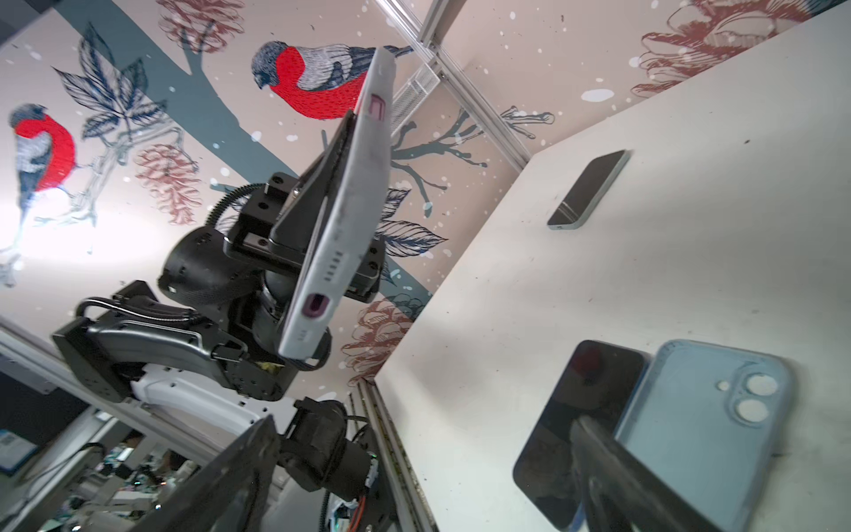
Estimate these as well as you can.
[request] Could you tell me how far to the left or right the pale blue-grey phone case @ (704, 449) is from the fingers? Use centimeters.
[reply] Right by 18.4 cm.
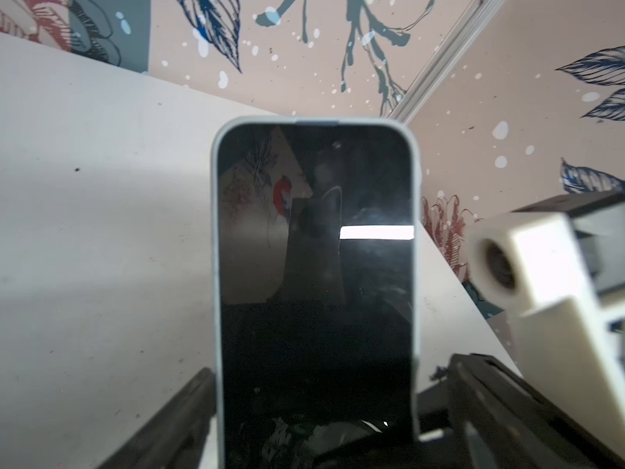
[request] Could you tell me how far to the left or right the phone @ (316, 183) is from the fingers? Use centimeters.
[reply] Left by 0.3 cm.
